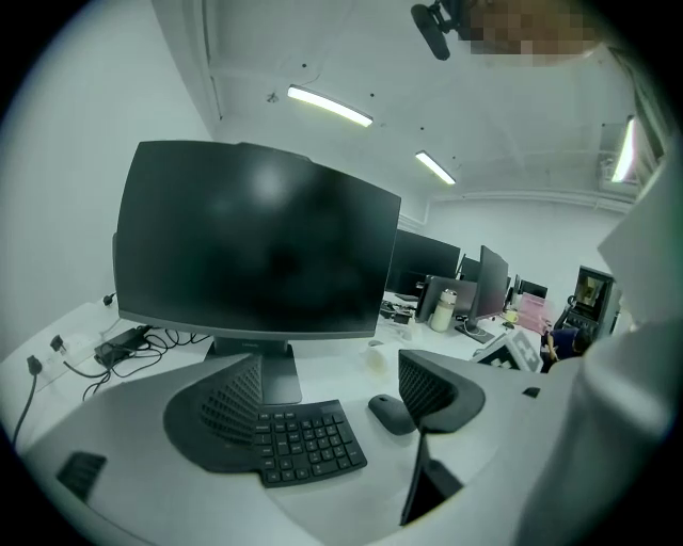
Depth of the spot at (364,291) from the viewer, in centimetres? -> 32.7
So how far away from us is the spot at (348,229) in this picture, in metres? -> 0.289
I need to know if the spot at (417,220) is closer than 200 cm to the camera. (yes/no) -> No.
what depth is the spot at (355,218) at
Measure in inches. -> 11.4
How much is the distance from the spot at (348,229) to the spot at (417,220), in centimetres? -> 470.5
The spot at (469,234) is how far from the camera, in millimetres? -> 3203
